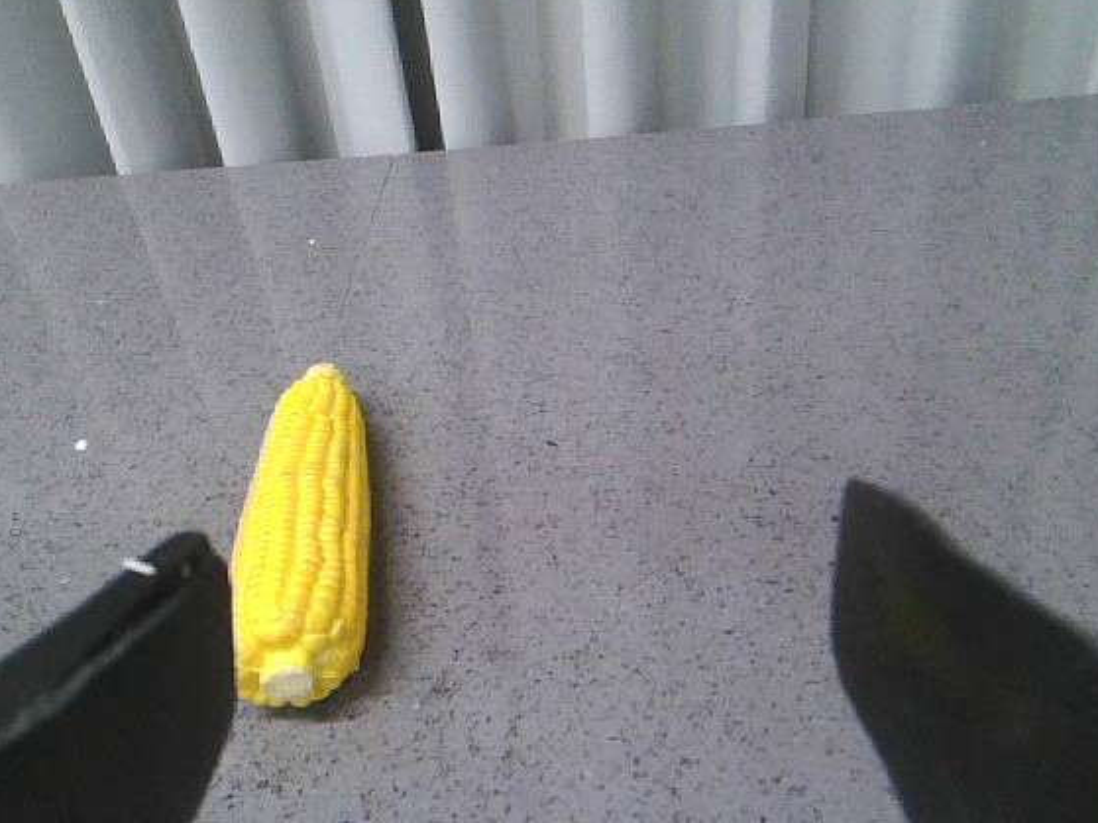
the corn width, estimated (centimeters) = 4.7
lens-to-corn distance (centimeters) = 34.0
